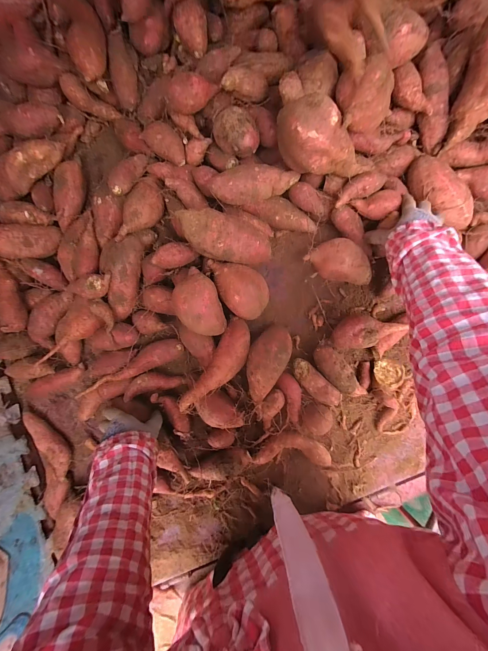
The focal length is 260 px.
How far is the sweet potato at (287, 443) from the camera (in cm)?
52.6
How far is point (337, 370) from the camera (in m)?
0.501
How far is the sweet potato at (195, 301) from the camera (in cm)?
48.9
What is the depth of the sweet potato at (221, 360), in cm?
50.7
